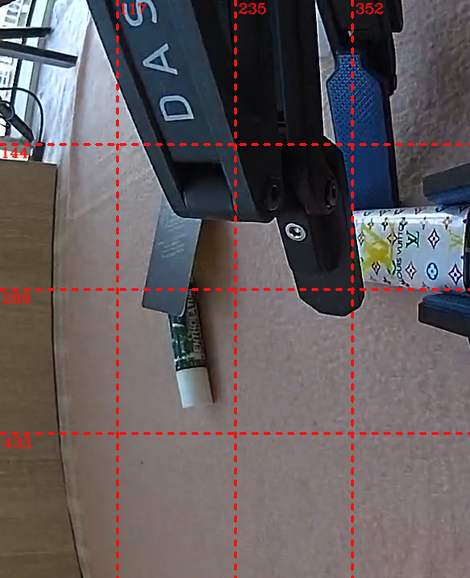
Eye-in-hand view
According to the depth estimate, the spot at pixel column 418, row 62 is 0.158m from the camera.
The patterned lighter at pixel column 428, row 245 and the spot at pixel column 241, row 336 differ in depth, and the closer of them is the patterned lighter at pixel column 428, row 245.
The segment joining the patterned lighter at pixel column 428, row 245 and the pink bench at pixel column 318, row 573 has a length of 0.154m.
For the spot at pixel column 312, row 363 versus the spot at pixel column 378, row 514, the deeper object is the spot at pixel column 312, row 363.
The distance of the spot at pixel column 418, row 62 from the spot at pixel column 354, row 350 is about 0.110m.
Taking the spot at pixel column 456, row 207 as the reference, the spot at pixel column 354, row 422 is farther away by 0.070m.
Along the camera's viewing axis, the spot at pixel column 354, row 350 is 0.178m out.
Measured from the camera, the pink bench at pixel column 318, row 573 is 0.187m away.
